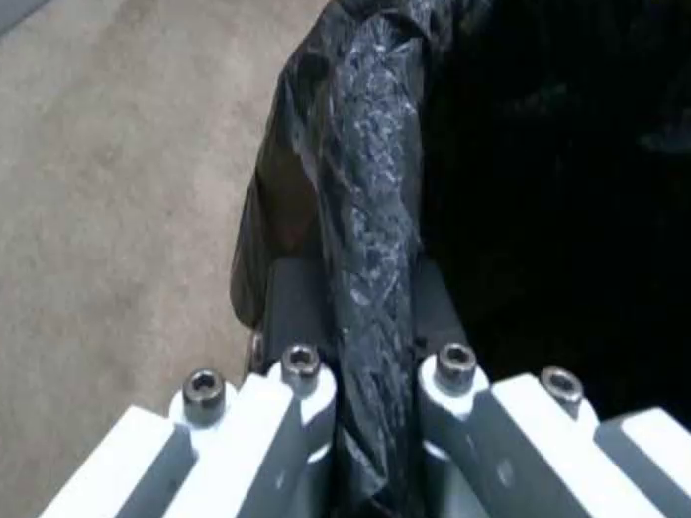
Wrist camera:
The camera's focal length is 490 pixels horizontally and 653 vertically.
The camera is separated from the point at (415, 89) by 11.5 cm.
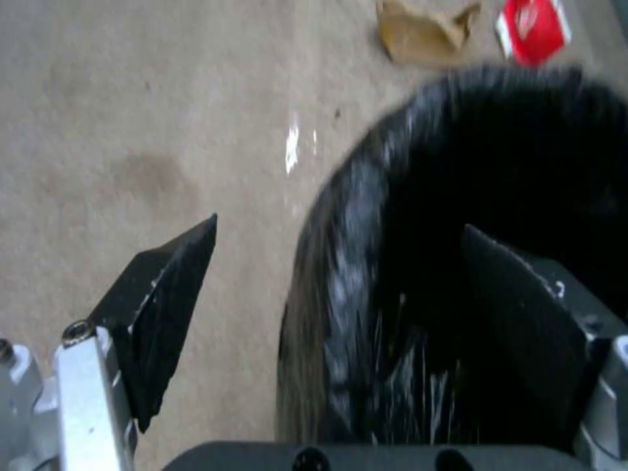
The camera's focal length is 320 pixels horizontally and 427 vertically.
The camera is separated from the point at (333, 127) by 50.0 cm.
